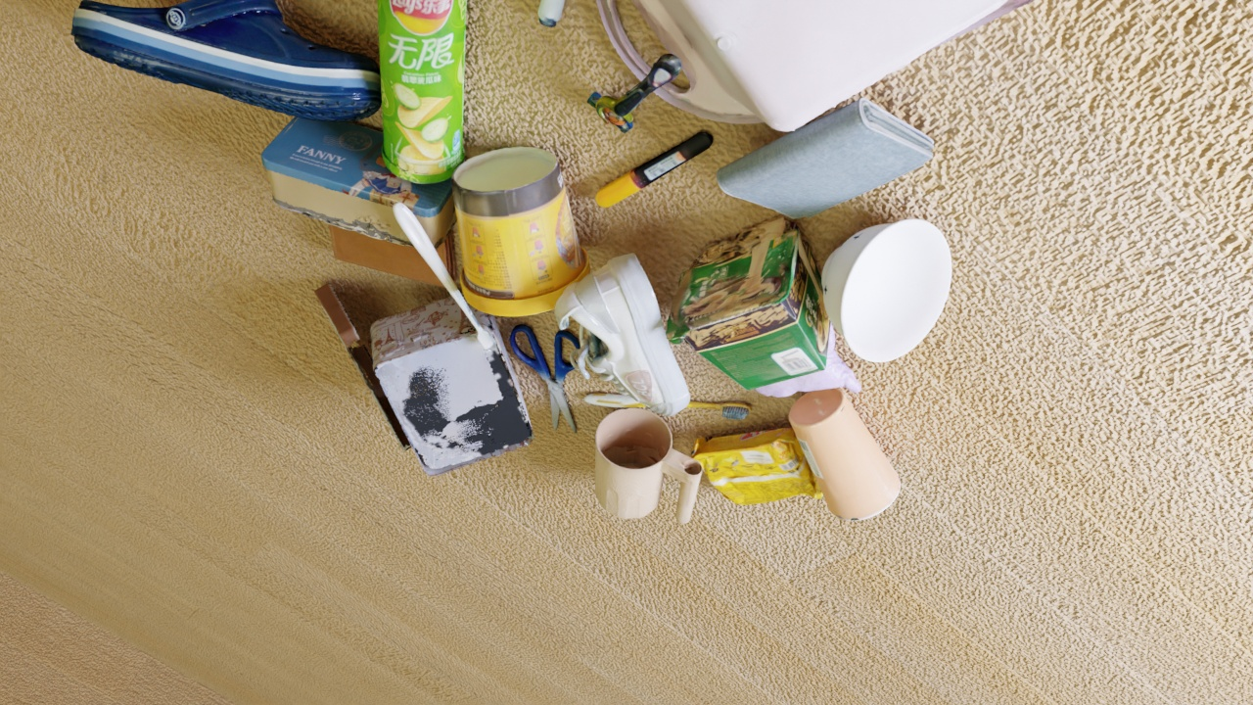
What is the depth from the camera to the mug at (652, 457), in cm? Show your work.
Edge pixels: (640, 408), (640, 518)
True size across the view ≈ 12.2 cm
Apparent size = 518 - 408 = 110 px
Focal length ≈ 900 px
Depth = focal length · true size / apparent size = 900 · 12.2 / 110 = 99.8 cm
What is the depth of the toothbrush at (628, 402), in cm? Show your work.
Edge pixels: (584, 400), (750, 410)
True size across the view ≈ 18.0 cm
Apparent size = √((750 - 584)² + (410 - 400)²) = 166 px
Depth = focal length · true size / apparent size = 900 · 18.0 / 166 = 97.6 cm
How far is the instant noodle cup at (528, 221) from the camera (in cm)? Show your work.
Edge pixels: (519, 146), (519, 317)
True size across the view ≈ 15.0 cm
Apparent size = 317 - 146 = 171 px
Depth = focal length · true size / apparent size = 900 · 15.0 / 171 = 78.9 cm
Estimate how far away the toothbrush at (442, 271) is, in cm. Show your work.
Edge pixels: (396, 204), (492, 349)
True size across the view ≈ 15.9 cm
Apparent size = √((492 - 396)² + (349 - 204)²) = 174 px
Depth = focal length · true size / apparent size = 900 · 15.9 / 174 = 82.2 cm
